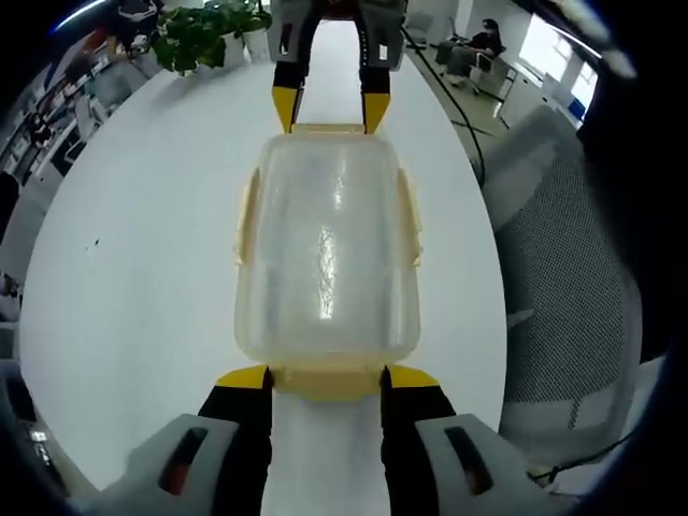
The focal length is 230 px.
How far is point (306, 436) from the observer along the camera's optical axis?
0.152 metres

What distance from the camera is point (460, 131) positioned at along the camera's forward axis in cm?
152.1

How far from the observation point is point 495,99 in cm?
197.1

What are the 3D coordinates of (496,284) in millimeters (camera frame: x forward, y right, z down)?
(212, 179, 28)

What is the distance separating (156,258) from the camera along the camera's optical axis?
8.15 inches

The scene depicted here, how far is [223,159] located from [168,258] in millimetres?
152

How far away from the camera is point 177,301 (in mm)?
191

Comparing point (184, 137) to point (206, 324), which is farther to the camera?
point (184, 137)

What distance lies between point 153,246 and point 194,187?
94 millimetres

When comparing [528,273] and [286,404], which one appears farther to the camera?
[528,273]

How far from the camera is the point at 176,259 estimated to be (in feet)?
0.683

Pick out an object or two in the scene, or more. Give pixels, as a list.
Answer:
- grey mesh chair [559,269]
- container [326,258]
- round white table [129,247]
- leafy green plant [204,30]

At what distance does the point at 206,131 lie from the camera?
0.967 feet

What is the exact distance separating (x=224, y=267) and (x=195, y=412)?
153 millimetres

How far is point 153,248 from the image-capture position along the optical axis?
21.2 centimetres

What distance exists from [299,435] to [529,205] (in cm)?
37.6

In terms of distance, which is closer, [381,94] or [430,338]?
[381,94]

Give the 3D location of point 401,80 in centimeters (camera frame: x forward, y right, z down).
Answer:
(39.4, 14.8, -41.9)
